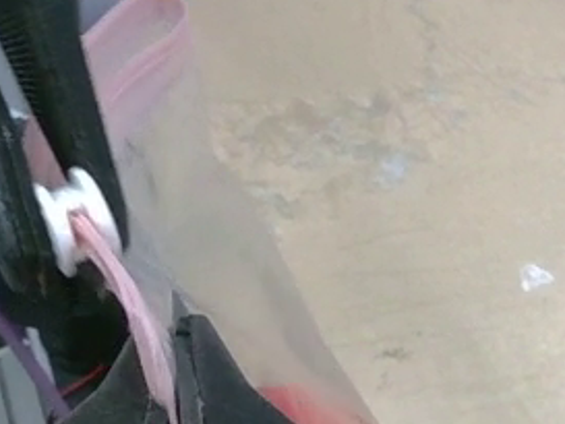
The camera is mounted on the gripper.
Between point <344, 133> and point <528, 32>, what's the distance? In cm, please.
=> Somewhere around 14.3 cm.
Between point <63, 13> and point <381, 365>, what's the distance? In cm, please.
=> Somewhere around 37.6 cm.
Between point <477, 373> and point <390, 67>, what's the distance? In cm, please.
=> Somewhere around 22.7 cm.
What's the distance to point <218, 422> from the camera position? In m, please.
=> Roughly 0.094 m.
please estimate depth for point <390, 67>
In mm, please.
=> Maybe 612 mm.
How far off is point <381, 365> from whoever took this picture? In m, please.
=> The camera is 0.487 m from point <381, 365>.
